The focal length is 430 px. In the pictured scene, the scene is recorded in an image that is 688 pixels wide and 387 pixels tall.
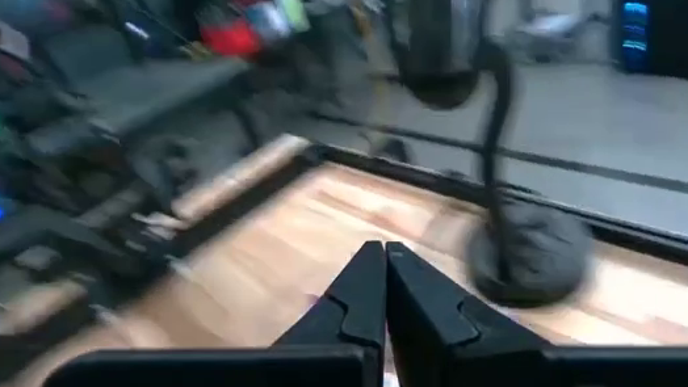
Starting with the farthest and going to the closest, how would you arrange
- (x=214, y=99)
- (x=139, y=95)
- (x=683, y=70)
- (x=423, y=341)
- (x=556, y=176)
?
1. (x=683, y=70)
2. (x=556, y=176)
3. (x=139, y=95)
4. (x=214, y=99)
5. (x=423, y=341)

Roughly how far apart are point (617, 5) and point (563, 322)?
8.396 feet

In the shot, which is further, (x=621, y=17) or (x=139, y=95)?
(x=621, y=17)

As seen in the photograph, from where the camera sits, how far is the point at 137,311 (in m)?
0.560

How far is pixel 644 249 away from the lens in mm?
414

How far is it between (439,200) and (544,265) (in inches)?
7.73

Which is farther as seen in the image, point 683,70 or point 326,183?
point 683,70

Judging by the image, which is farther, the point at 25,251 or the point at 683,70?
the point at 683,70

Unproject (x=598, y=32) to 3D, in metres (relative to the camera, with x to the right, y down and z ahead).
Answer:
(1.791, -1.139, 2.932)

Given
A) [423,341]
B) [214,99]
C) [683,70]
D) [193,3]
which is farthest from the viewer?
[193,3]

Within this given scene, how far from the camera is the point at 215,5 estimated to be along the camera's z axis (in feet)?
10.154

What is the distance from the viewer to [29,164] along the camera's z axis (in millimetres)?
479

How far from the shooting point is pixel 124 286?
0.587m

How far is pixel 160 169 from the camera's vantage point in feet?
1.478

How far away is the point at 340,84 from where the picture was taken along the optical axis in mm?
3522

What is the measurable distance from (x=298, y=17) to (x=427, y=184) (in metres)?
2.715

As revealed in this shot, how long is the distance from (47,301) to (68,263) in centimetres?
29.8

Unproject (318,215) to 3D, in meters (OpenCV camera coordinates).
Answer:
(-0.037, 0.033, 0.630)

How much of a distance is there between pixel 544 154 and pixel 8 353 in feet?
6.979

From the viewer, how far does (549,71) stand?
2.833 m

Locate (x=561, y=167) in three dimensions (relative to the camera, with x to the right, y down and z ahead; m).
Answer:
(1.019, -0.124, 1.974)

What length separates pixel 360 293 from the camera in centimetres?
7.6

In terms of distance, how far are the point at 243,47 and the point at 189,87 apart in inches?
75.70
